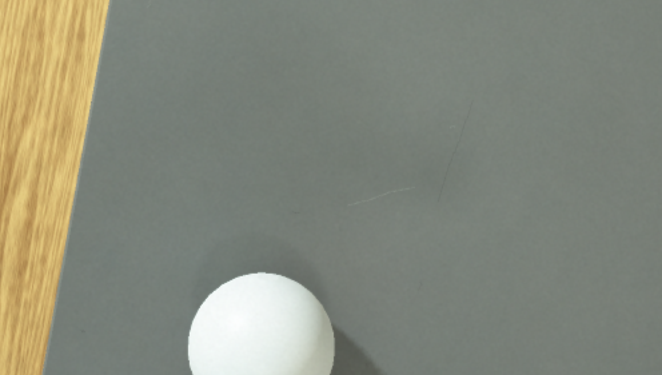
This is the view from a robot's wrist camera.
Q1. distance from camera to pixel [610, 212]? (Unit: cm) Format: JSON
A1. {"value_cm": 26.3}

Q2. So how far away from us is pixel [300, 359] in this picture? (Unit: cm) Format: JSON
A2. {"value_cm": 23.6}

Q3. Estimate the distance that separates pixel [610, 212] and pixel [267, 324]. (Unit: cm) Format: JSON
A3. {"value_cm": 13.0}

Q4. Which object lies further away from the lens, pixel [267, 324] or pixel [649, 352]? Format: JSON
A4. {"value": "pixel [649, 352]"}

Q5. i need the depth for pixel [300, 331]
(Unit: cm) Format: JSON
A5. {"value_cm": 23.8}

